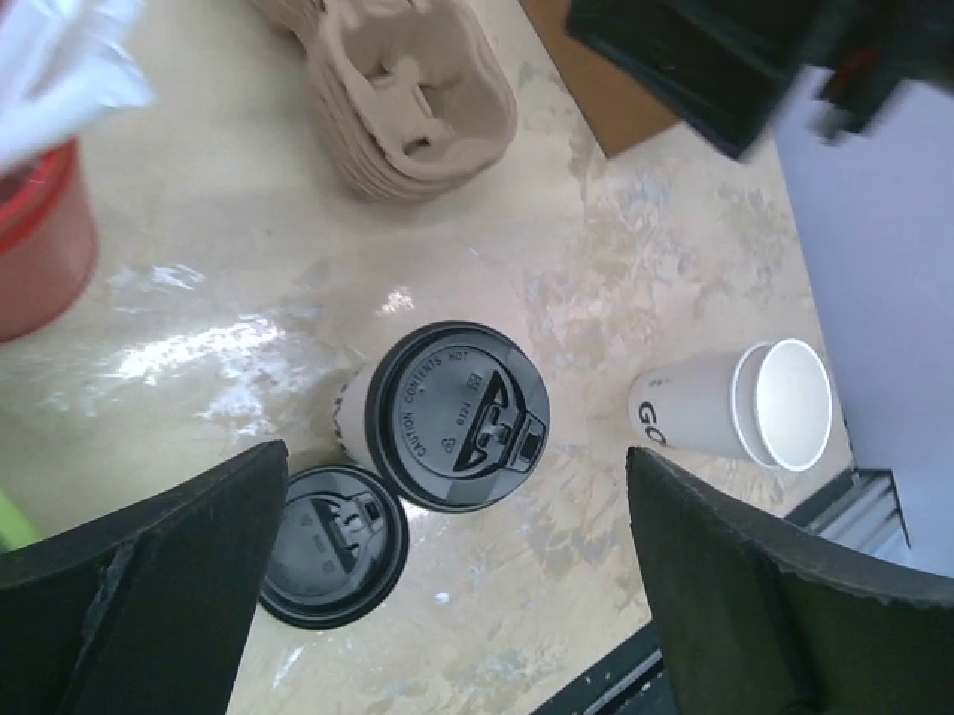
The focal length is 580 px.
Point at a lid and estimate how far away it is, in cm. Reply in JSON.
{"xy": [458, 402], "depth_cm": 26.2}
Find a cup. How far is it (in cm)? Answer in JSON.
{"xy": [753, 402], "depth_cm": 36.8}
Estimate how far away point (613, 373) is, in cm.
47.7
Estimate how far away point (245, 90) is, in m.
0.343
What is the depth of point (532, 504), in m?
0.424
